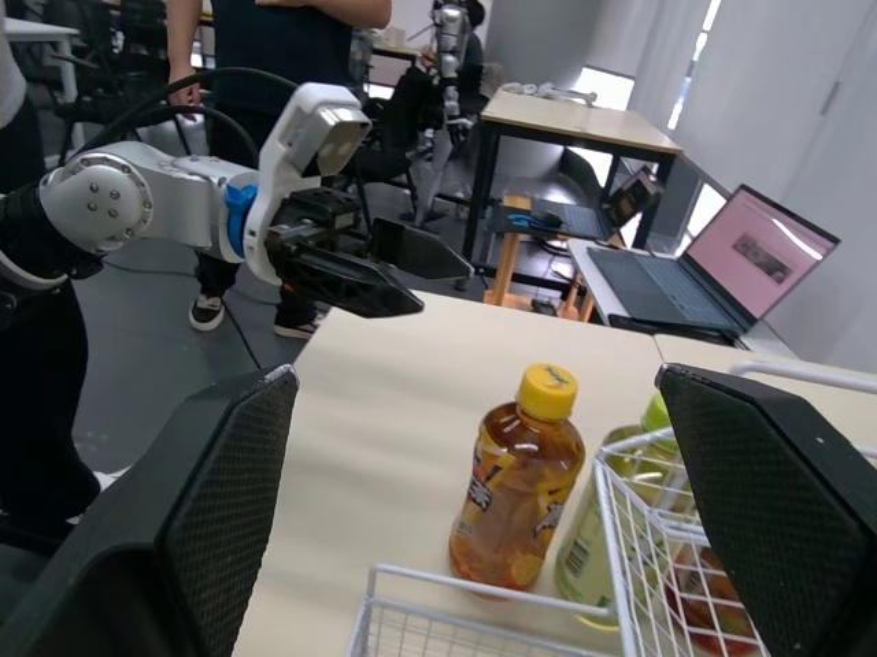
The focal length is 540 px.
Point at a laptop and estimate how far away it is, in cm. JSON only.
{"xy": [757, 249], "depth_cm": 103.6}
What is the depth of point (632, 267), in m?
1.167
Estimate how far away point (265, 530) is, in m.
0.084
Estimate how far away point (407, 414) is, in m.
0.481
